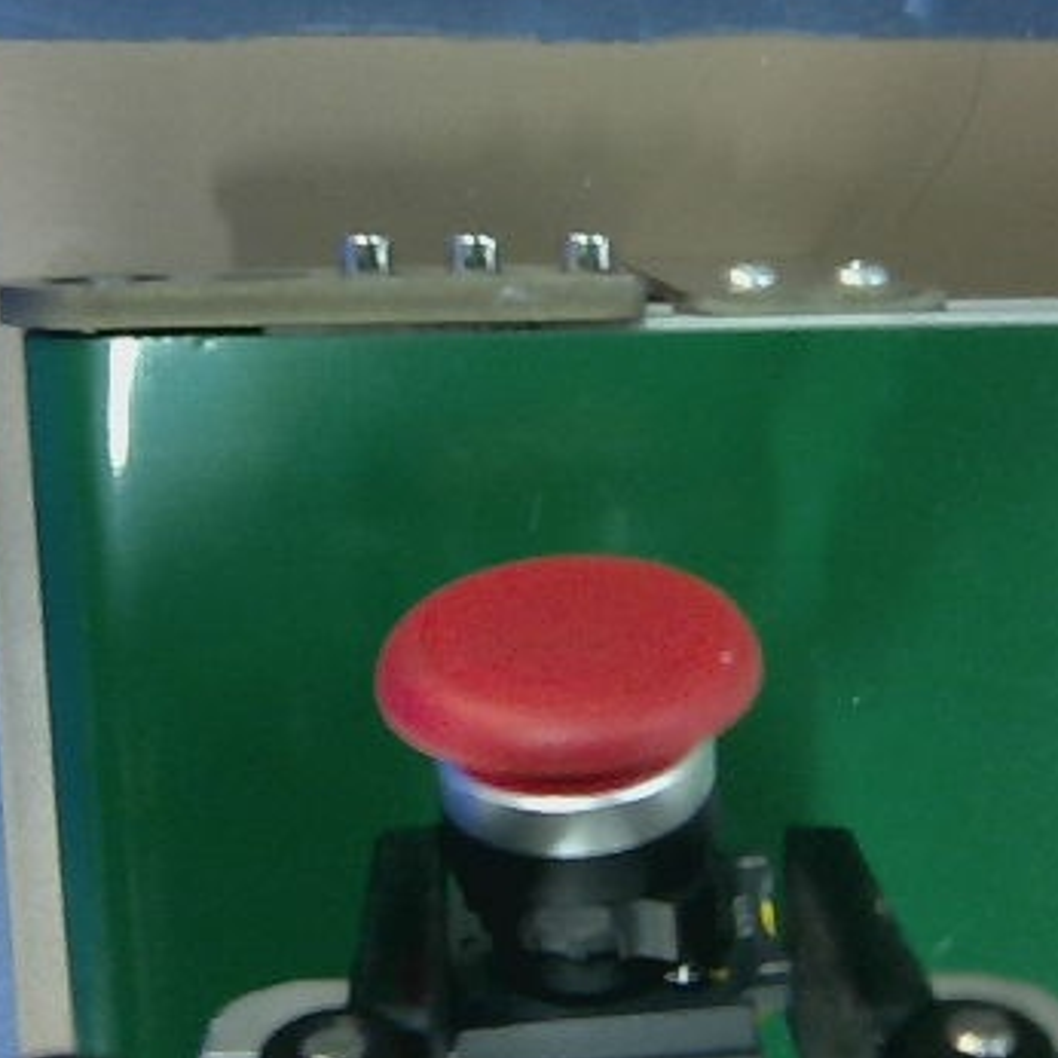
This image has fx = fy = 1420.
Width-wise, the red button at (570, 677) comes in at 3.8 centimetres.
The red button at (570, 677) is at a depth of 13.5 centimetres.
